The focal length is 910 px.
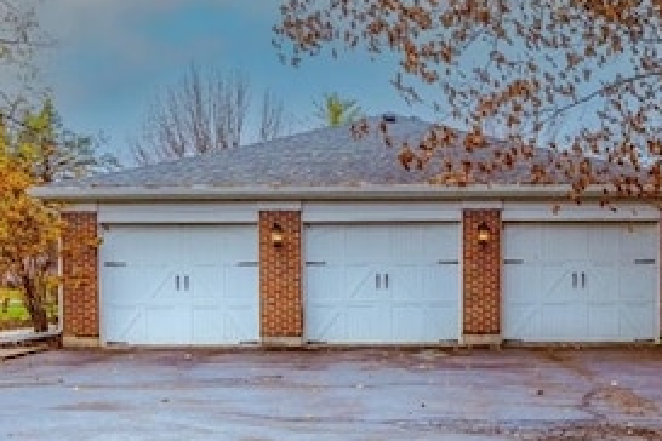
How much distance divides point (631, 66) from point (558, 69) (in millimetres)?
891

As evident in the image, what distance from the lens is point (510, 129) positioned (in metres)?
10.6

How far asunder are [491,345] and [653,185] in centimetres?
358

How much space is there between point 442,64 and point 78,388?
5358 mm

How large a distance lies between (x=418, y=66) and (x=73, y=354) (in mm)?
7340

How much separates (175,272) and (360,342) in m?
3.24

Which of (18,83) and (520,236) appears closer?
(520,236)

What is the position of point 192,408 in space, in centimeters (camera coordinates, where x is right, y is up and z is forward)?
(-128, -177, 861)

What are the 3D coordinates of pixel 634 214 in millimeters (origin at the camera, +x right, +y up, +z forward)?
(4892, 106, 14403)

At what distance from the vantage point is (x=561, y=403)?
840cm

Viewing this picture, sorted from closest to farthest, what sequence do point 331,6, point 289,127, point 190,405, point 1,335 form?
point 190,405, point 331,6, point 1,335, point 289,127

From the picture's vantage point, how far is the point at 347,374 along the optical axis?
1116 centimetres

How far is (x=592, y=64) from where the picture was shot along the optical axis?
1026 centimetres

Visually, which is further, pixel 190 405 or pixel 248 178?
pixel 248 178

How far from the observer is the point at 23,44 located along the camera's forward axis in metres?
19.0

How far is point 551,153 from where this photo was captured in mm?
15043

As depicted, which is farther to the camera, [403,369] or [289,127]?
[289,127]

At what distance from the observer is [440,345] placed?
14641 millimetres

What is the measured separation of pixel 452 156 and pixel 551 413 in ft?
28.3

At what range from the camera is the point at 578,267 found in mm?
14528

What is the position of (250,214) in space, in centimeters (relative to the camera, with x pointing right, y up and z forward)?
(-127, 7, 1519)

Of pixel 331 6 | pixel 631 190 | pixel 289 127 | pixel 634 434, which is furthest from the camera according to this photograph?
pixel 289 127

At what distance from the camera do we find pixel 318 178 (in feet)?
50.5
